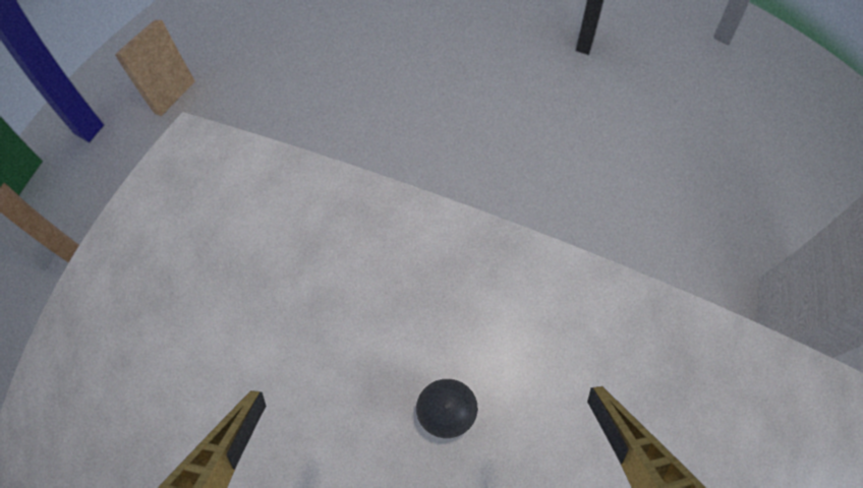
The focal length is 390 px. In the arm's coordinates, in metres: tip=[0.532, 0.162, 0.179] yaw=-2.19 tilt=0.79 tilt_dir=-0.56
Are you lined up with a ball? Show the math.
Ball: pixel (447, 408)
Going straight down, the gripper lands at: (438, 419)
Gap right in the picture ≈ 0.005 m
Gap up in the picture ≈ 0.007 m
Picture right, in the arm's axes = (cos(yaw), sin(yaw)) = (cos(-2.19), sin(-2.19)) = (-0.580, -0.814)
Picture up, in the arm's axes = (-sin(yaw), cos(yaw)) = (0.814, -0.580)
Move = gap right · picture right + gap up · picture up = 0.005 · (-0.580, -0.814) + 0.007 · (0.814, -0.580) = (0.003, -0.008) m
Goal = tip + move = (0.532, 0.162) + (0.003, -0.008) = (0.535, 0.154) m
Distance to move = √(0.003² + (-0.008)²) = 0.009 m
Lined up (within 0.02 m)? 0.009 < 0.02, so yes
